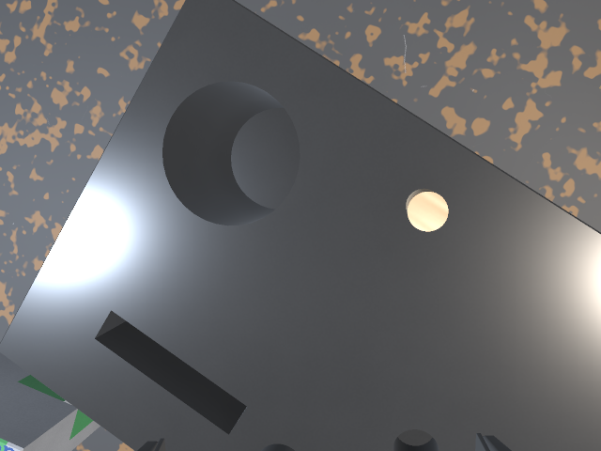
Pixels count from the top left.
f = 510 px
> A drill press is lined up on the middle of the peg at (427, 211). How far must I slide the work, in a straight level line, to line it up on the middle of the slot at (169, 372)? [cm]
10.5 centimeters
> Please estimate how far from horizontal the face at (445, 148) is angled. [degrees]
0°
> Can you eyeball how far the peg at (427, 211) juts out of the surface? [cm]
2.3 centimeters
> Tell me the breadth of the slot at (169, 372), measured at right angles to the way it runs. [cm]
1.3 centimeters
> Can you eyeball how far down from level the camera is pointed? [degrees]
78°
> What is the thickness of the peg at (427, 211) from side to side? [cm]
1.1 centimeters
